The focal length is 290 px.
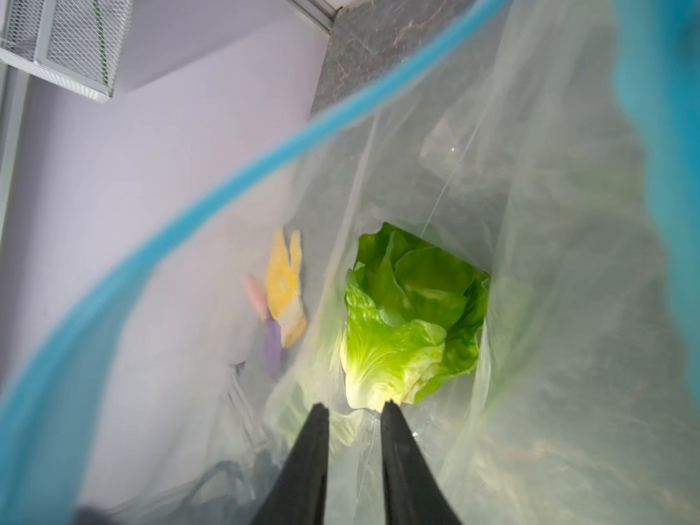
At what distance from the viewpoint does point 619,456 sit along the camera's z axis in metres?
0.195

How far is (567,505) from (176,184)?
61.7 cm

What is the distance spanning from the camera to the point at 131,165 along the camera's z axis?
46.8 centimetres

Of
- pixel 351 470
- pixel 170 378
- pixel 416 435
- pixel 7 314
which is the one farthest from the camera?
pixel 170 378

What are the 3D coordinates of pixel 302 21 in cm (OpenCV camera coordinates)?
(-9.3, -43.6, 55.9)

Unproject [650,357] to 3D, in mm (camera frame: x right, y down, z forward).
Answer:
(193, 57, 189)

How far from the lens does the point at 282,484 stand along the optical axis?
0.066 metres

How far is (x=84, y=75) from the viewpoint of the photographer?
0.315m

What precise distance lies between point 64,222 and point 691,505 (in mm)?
703

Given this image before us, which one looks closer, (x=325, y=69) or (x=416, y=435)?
(x=416, y=435)

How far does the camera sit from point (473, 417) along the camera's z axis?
0.871 ft

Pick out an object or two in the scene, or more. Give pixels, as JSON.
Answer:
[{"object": "bagged chinese cabbage", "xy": [411, 318]}]

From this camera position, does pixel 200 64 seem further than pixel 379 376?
Yes

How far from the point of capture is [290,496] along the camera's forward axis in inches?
2.48

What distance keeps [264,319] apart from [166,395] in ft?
0.764

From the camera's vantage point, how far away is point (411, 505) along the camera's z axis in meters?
0.061

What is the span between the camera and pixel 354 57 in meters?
0.465

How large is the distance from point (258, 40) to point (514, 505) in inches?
27.33
